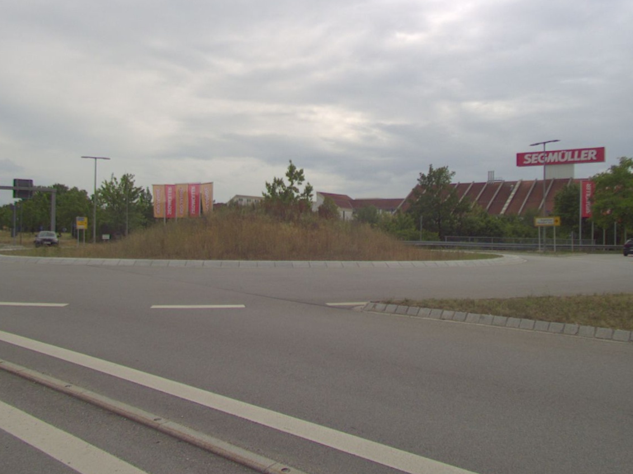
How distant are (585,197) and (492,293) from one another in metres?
59.0

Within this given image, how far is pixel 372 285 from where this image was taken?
12.9 meters

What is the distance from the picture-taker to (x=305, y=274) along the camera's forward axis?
14944mm

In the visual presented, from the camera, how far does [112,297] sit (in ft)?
34.3

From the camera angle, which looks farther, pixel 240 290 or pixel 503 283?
pixel 503 283

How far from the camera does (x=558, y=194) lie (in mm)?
80261

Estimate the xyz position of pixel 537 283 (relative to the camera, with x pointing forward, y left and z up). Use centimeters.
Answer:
(1467, -566, -115)

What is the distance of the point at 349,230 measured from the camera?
2620cm

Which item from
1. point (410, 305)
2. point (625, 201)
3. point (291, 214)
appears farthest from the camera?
point (625, 201)

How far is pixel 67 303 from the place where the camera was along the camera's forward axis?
9554 millimetres

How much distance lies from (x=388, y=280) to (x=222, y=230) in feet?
36.4

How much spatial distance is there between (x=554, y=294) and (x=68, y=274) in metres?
11.7

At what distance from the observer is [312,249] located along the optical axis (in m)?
22.1

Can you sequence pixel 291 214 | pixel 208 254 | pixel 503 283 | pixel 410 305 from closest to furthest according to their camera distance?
1. pixel 410 305
2. pixel 503 283
3. pixel 208 254
4. pixel 291 214

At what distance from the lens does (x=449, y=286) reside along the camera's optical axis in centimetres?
1318

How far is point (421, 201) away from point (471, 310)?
2139 inches

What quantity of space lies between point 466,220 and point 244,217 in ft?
146

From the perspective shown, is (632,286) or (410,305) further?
(632,286)

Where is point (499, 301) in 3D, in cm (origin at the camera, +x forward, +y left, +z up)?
(1078, -344, -118)

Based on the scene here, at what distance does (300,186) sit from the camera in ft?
202

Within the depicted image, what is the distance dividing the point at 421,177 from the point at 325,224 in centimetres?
3998

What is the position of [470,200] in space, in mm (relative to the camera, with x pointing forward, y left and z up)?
(63010, -17079, 4043)

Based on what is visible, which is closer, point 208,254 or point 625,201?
point 208,254
